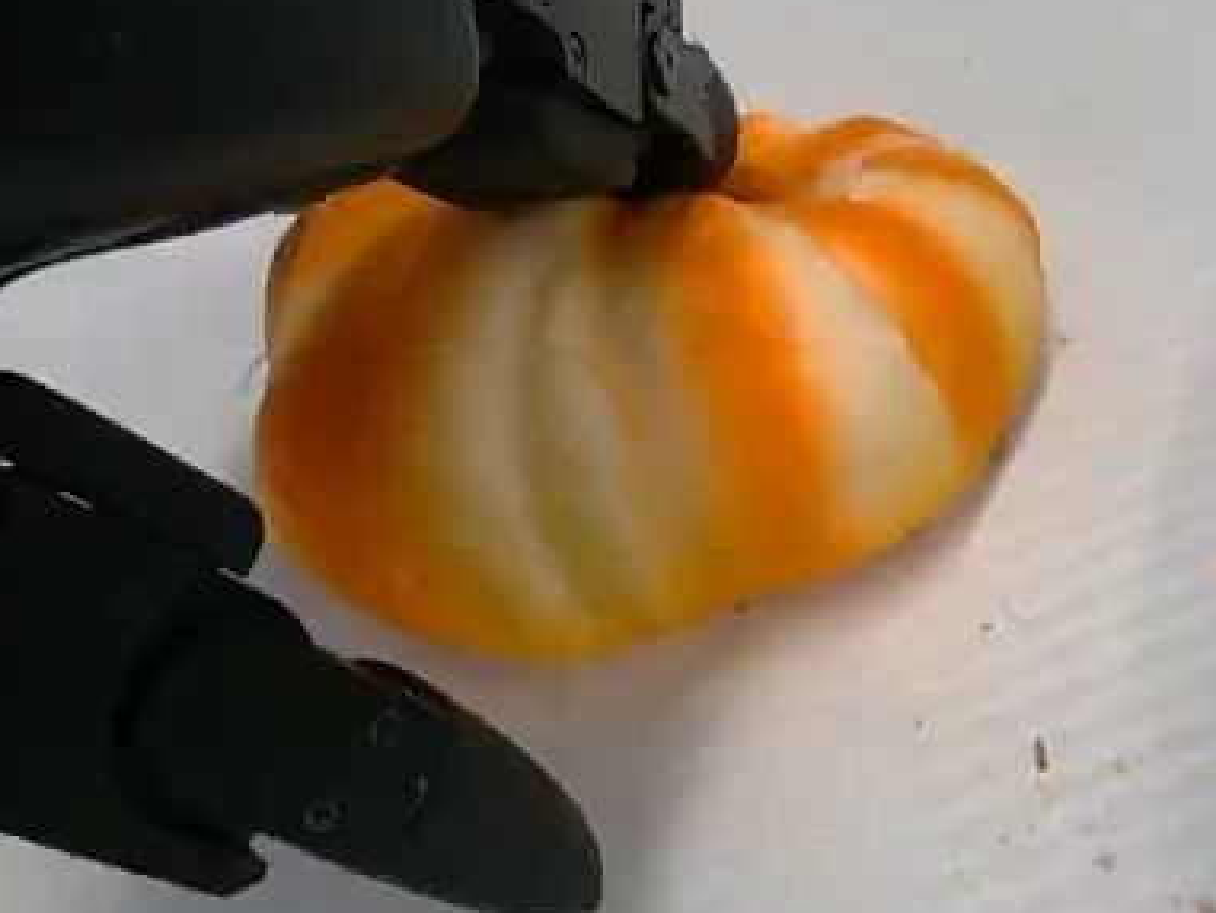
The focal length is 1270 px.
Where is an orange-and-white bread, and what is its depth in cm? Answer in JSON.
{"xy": [576, 426], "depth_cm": 14.8}
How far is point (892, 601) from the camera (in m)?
0.17
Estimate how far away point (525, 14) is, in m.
0.11
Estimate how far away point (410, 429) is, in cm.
15.2
